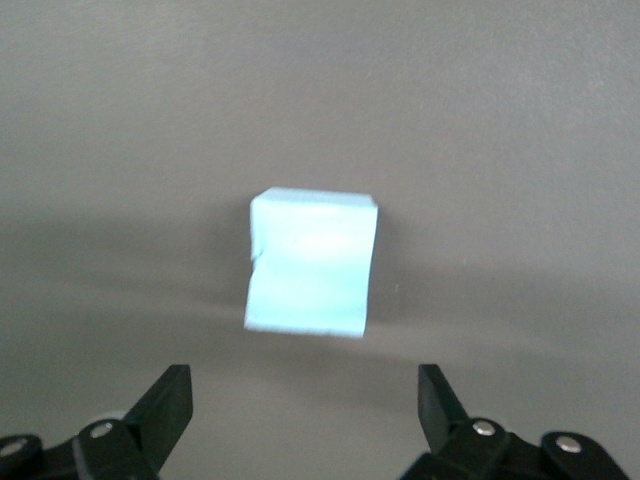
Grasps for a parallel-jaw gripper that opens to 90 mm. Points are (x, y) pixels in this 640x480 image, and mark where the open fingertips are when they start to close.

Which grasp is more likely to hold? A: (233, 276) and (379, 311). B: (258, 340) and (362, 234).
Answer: A

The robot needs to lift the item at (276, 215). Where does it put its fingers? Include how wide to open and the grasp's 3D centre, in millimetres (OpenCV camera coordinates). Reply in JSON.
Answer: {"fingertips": [[239, 248], [383, 258]], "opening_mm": 80, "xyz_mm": [-6, 7, 215]}

